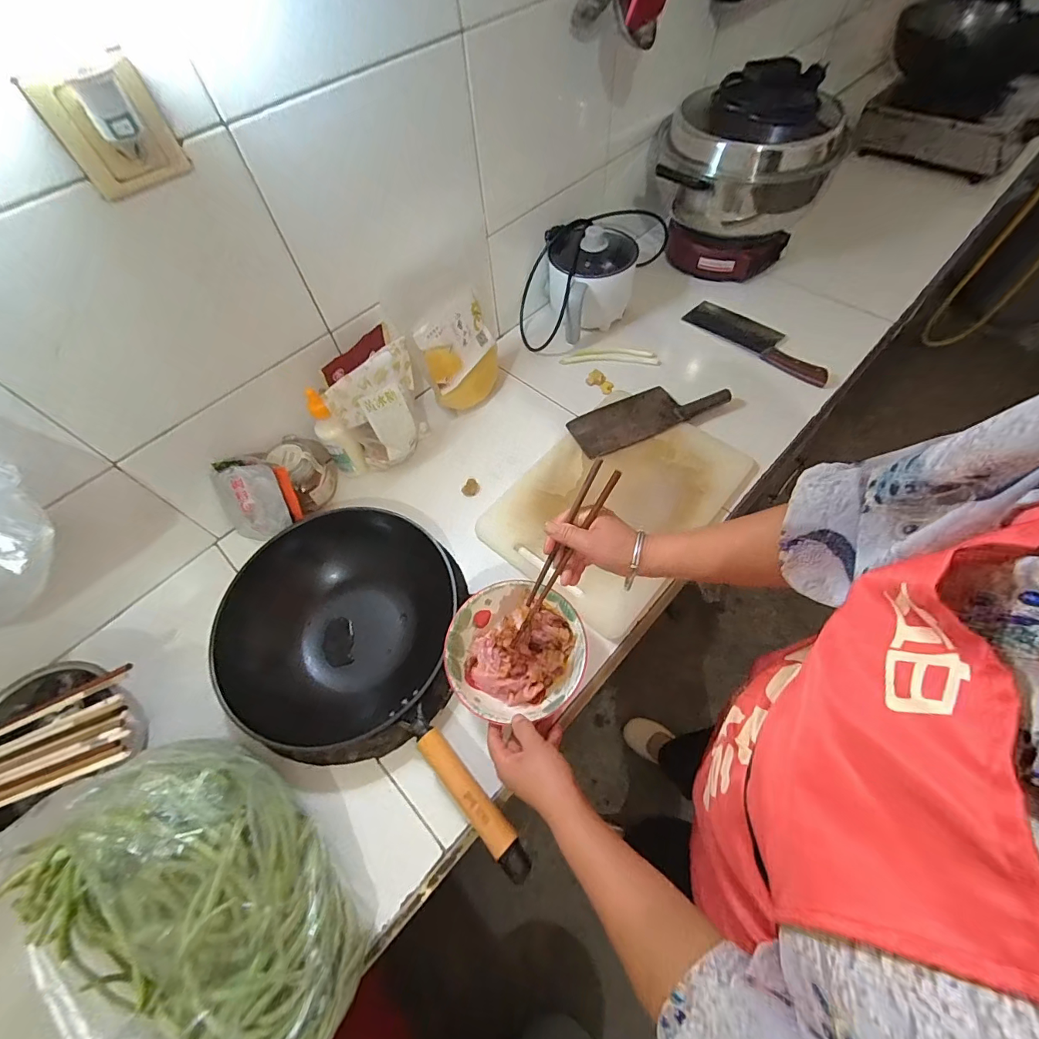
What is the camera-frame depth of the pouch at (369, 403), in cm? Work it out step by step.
Edges: (352, 370), (411, 456)
True span parallel to the image plane: about 16.9 cm
Span in pixels = sqrt((411 - 352)^2 + (456 - 370)^2) = 104 px
Focal length: about 450 px
Distance from the camera = focal length * true span / span in pixels = 450 * 16.9 / 104 = 73.1 cm
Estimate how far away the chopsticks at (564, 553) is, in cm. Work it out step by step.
Edges: (614, 470), (518, 637)
True span parallel to the image plane: about 21.5 cm
Span in pixels = sqrt((614 - 518)^2 + (637 - 470)^2) = 193 px
Distance from the camera = focal length * true span / span in pixels = 450 * 21.5 / 193 = 50.1 cm
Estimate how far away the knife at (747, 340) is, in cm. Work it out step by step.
Edges: (693, 307), (829, 377)
True span parallel to the image plane: about 29.4 cm
Span in pixels = sqrt((829 - 693)^2 + (377 - 307)^2) = 153 px
Distance from the camera = focal length * true span / span in pixels = 450 * 29.4 / 153 = 86.5 cm
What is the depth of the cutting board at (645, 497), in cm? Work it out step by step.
Edges: (734, 447), (585, 625)
True span parallel to the image plane: about 37.0 cm
Span in pixels = sqrt((734 - 585)^2 + (625 - 447)^2) = 232 px
Distance from the camera = focal length * true span / span in pixels = 450 * 37.0 / 232 = 71.8 cm
